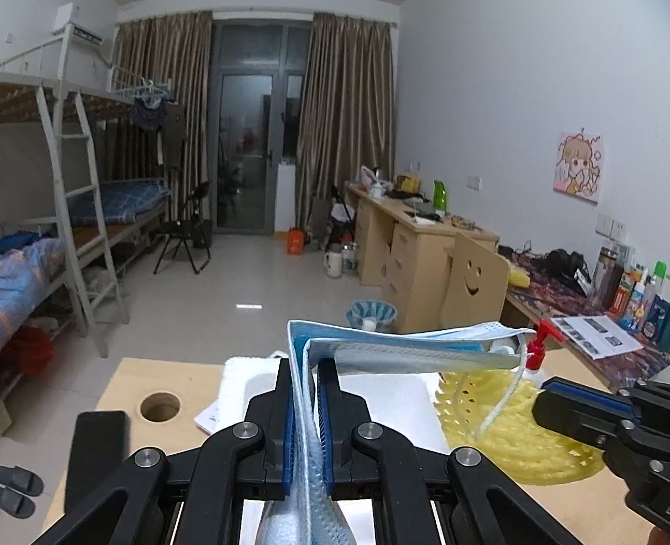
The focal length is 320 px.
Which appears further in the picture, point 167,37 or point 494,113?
point 167,37

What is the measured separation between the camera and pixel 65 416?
3.038 feet

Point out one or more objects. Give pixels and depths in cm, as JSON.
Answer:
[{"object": "face masks", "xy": [402, 347], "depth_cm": 11.6}]

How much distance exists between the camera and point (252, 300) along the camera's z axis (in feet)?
7.339

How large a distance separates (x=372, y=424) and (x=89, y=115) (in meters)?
3.306

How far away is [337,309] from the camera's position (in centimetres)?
227.1

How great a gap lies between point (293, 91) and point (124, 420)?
3.690 metres

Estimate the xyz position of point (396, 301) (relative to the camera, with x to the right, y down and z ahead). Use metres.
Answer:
(0.377, 0.171, 1.917)

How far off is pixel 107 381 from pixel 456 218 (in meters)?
2.261

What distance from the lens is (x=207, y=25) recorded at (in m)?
2.539

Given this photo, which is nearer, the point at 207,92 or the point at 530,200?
the point at 530,200

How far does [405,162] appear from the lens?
10.316ft

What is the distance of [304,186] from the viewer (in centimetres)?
339.7

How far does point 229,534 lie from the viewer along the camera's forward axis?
0.142ft

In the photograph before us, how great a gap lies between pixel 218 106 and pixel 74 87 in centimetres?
219.5

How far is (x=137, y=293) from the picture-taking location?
209.2cm

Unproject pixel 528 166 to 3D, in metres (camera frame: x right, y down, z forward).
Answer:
(1.066, -0.578, 1.441)

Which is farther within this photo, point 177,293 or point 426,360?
point 177,293
